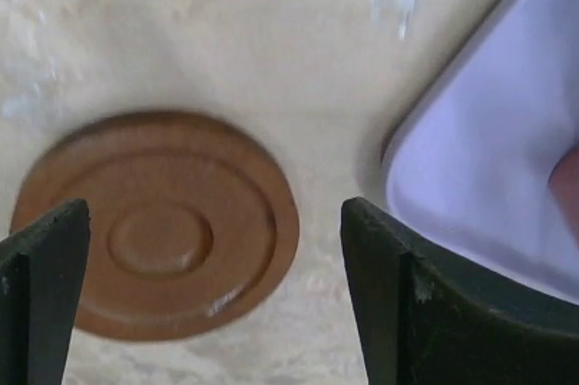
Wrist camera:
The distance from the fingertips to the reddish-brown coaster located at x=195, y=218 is 2.6 inches.
